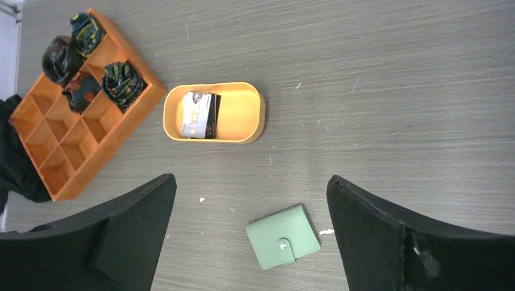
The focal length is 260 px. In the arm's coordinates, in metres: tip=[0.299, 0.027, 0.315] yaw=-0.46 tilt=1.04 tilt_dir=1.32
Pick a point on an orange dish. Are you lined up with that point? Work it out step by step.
Orange dish: pixel (242, 112)
Where the gripper would land if lowered vertically: (313, 181)
Error right in the picture ≈ -0.121 m
Error up in the picture ≈ 0.125 m
Picture right, in the arm's axes = (cos(yaw), sin(yaw)) = (cos(-0.46), sin(-0.46)) = (0.896, -0.444)
Picture up, in the arm's axes = (-sin(yaw), cos(yaw)) = (0.444, 0.896)
Move = error right × picture right + error up × picture up = -0.121 × (0.896, -0.444) + 0.125 × (0.444, 0.896) = (-0.053, 0.166) m
Target = tip + move = (0.299, 0.027) + (-0.053, 0.166) = (0.246, 0.193) m
Length of the move = √((-0.053)² + 0.166²) = 0.174 m
Lined up (within 0.02 m)? 0.174 ≥ 0.02, so no
